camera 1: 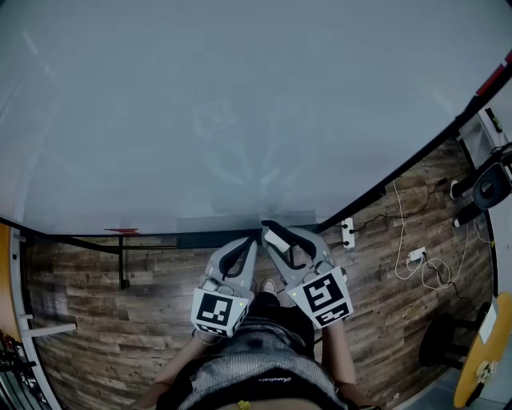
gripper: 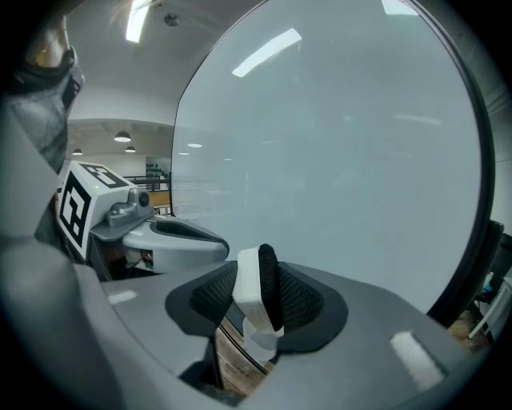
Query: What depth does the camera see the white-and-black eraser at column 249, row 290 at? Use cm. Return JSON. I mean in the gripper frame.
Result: {"result_cm": 7.3}
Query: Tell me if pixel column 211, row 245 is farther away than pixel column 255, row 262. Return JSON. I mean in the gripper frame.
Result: {"result": true}
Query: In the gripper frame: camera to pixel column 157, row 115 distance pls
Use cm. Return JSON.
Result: {"result_cm": 158.0}
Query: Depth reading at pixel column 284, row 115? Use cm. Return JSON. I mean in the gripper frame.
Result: {"result_cm": 14.1}
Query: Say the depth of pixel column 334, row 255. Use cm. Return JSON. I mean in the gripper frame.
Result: {"result_cm": 11.4}
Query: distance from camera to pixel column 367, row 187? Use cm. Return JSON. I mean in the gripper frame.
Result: {"result_cm": 8.9}
